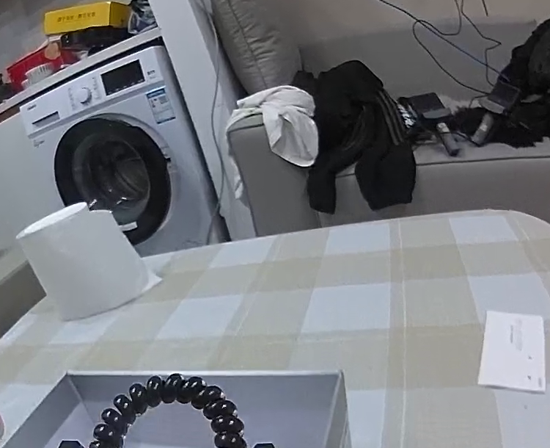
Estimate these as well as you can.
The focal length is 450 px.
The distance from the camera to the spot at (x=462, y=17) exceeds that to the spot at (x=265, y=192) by 0.9 ft.
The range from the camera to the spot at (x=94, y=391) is 0.8 ft.
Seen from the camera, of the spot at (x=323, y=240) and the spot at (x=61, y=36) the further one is the spot at (x=61, y=36).
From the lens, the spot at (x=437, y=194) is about 3.6 ft away.
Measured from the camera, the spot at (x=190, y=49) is 4.4 ft away.
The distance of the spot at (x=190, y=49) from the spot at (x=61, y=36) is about 1.8 ft.
